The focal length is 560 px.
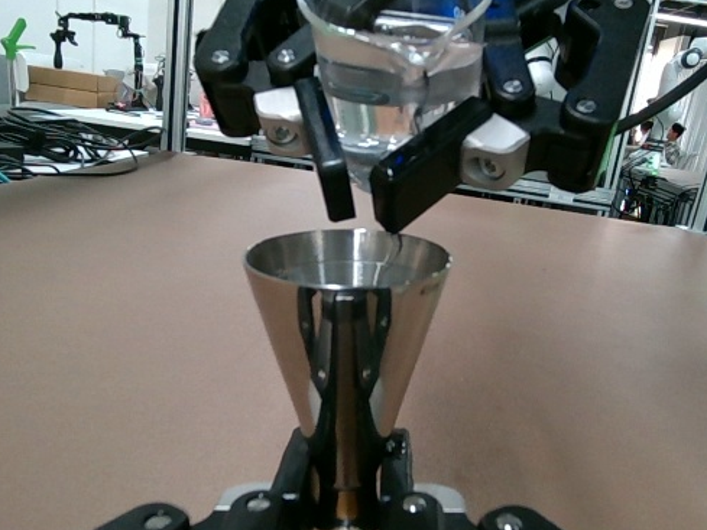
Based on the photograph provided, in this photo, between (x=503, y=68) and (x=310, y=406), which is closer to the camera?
(x=310, y=406)

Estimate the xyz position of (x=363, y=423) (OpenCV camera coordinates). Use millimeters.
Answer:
(2, 35, 123)

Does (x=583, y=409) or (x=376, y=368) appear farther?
(x=583, y=409)

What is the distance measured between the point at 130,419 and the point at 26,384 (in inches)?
2.71

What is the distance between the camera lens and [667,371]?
0.44 meters

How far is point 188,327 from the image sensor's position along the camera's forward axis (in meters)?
0.42

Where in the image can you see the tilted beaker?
(395, 28)

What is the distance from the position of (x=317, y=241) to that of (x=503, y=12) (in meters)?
0.10

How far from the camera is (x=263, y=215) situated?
31.52 inches

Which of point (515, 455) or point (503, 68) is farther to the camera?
point (515, 455)

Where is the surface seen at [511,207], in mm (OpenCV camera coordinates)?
(340, -125, 1188)

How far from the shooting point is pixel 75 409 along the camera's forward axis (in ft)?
1.00

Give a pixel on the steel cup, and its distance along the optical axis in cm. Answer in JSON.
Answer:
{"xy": [344, 316], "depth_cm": 11.0}

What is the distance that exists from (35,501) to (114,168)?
0.85 meters

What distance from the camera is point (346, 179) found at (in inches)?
6.57

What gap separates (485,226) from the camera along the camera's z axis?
3.100 ft

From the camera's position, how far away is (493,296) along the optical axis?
57.7 centimetres

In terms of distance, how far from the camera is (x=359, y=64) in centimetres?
14.8

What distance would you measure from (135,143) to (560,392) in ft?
3.40
